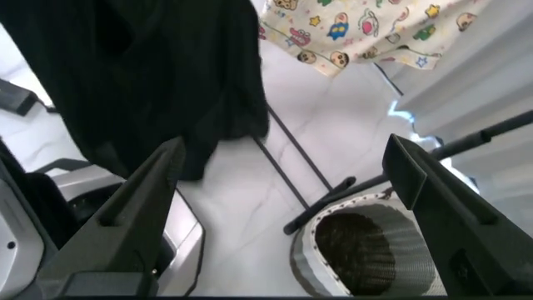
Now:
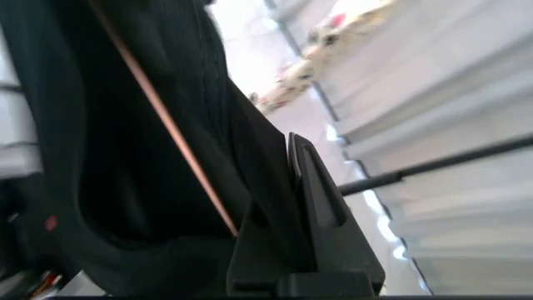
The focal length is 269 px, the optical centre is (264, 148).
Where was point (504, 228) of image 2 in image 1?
out of view
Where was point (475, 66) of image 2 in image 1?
out of view
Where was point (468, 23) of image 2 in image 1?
out of view
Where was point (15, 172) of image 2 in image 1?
[106, 182]
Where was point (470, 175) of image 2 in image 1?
out of view
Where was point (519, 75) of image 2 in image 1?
out of view
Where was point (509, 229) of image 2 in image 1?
out of view
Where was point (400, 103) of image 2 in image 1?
[477, 56]
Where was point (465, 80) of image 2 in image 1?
out of view
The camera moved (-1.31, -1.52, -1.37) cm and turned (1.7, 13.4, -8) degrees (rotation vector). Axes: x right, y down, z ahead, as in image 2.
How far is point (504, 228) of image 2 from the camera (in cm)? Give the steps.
Same point in image 1: out of view, so can't triangulate
Depth by eye ≈ 103.0 cm
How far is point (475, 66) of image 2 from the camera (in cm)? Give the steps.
Same point in image 1: out of view, so can't triangulate
Depth by eye ≈ 89.7 cm
